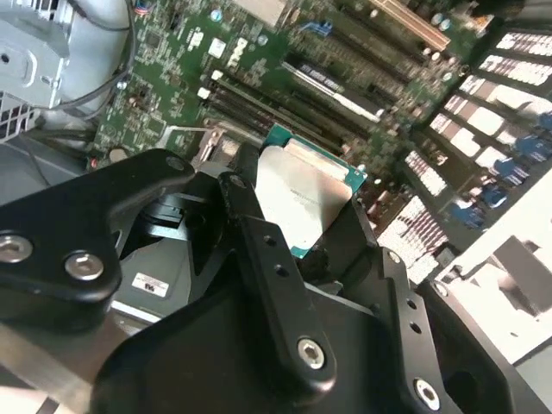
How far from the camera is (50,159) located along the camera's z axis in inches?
14.28

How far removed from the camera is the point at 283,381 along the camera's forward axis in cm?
5.8

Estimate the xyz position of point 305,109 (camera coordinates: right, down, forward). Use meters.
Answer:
(0.031, -0.095, 0.337)

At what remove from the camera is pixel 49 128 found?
14.37 inches

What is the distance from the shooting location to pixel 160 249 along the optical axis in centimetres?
34.7

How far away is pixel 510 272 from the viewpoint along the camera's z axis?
346 mm

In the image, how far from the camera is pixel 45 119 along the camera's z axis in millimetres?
361

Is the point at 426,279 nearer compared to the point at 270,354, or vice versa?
the point at 270,354

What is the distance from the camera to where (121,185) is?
86 millimetres

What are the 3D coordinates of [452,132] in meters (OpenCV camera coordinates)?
(0.157, -0.064, 0.300)

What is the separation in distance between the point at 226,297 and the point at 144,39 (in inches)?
12.11

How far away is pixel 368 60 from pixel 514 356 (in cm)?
53.6

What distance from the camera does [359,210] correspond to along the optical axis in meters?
0.14

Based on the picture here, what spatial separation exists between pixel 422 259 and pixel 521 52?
0.18 meters

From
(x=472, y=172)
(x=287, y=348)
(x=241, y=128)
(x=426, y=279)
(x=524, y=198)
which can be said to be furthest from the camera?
(x=241, y=128)

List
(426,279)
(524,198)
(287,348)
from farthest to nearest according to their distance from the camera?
(524,198) → (426,279) → (287,348)

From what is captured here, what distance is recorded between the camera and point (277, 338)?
62 mm

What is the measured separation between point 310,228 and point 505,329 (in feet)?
1.73

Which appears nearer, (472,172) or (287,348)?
(287,348)

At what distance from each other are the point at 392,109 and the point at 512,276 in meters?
0.21

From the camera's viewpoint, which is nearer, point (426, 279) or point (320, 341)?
point (320, 341)

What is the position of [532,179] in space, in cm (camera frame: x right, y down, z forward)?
(16.3, -1.6, 21.4)

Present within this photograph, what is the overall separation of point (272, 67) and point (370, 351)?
0.954 ft
